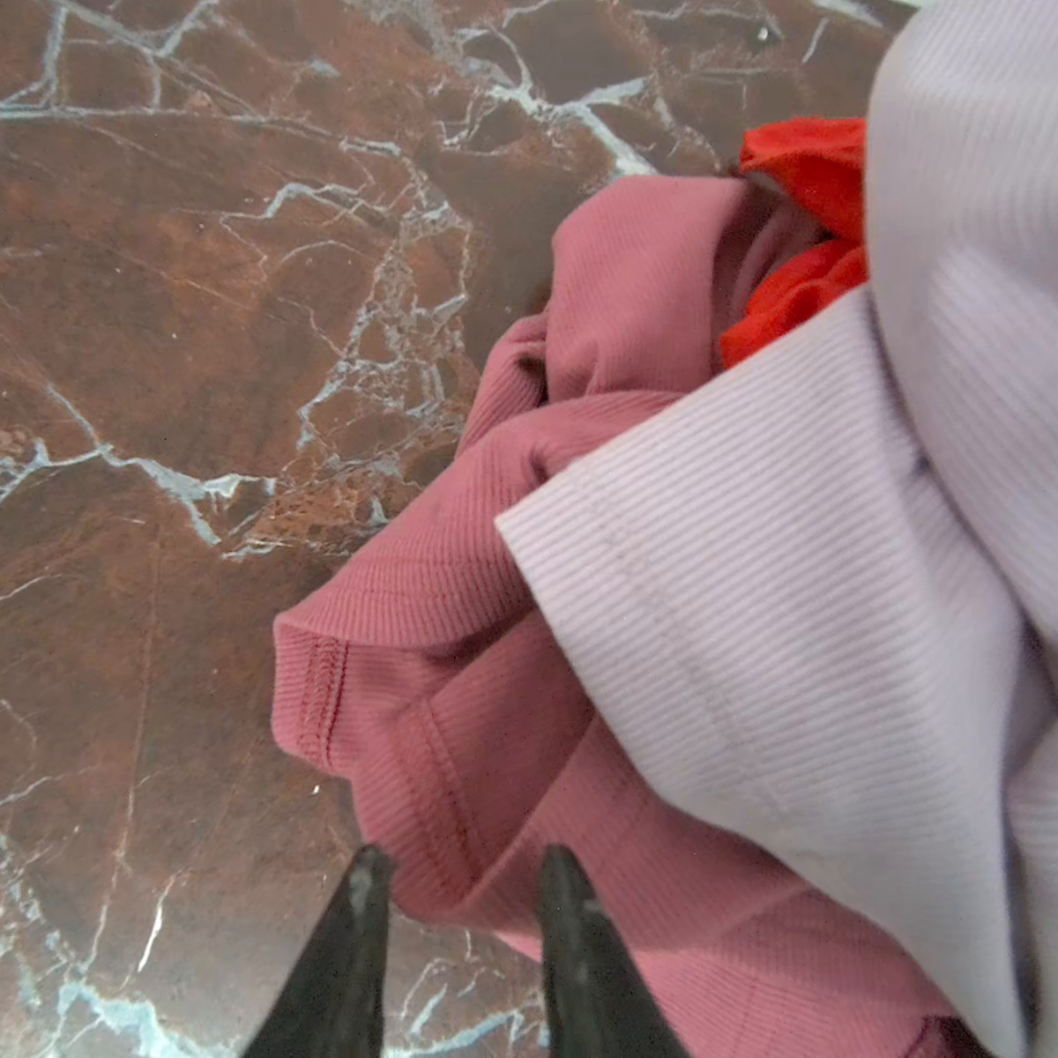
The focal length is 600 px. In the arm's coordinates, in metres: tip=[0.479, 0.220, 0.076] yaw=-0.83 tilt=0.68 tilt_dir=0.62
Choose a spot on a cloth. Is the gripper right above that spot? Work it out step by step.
Cloth: at (439, 697)
Where the gripper would land: (445, 859)
Gap right in the image ~ 0.000 m
Gap up in the image ~ 0.025 m
Image right, in the arm's axes = (cos(yaw), sin(yaw)) = (cos(-0.83), sin(-0.83)) = (0.675, -0.738)
Image up, in the arm's axes = (-sin(yaw), cos(yaw)) = (0.738, 0.675)
Move = gap right * image right + gap up * image up = 0.000 * (0.675, -0.738) + 0.025 * (0.738, 0.675) = (0.018, 0.017) m
Target = tip + move = (0.479, 0.220) + (0.018, 0.017) = (0.497, 0.237) m
Length of the move = sqrt(0.018**2 + 0.017**2) = 0.025 m
Lined up (within 0.02 m)? 0.025 >= 0.02, so no
